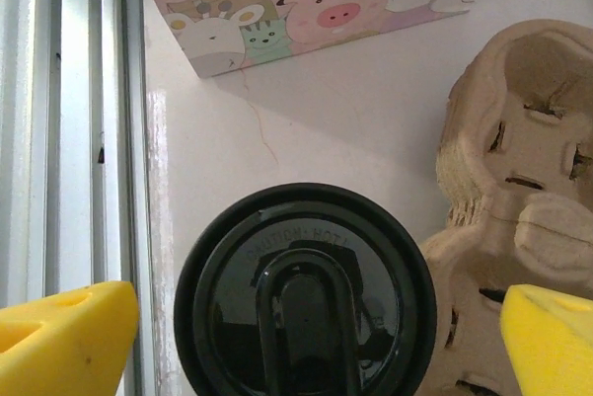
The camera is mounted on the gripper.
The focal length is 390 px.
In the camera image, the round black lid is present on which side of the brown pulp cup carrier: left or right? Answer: left
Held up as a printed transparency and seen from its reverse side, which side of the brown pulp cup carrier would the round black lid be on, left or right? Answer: right
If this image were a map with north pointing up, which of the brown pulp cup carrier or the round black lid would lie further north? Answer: the brown pulp cup carrier
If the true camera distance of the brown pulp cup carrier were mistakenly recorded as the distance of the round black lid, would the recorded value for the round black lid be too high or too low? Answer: too high
